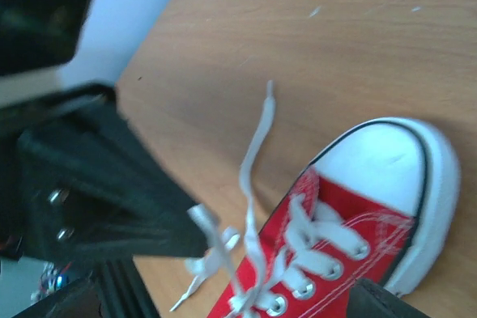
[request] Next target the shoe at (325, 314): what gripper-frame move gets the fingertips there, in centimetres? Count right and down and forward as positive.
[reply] [+4.9, +4.9, +3.8]
